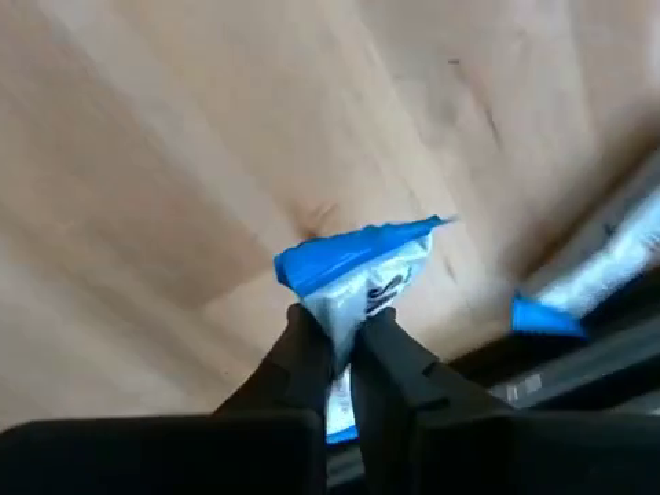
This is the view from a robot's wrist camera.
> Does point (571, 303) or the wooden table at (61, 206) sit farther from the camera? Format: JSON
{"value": "point (571, 303)"}
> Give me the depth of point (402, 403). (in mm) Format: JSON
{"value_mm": 64}
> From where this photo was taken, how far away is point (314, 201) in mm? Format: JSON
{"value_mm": 131}
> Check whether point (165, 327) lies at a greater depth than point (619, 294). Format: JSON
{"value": false}
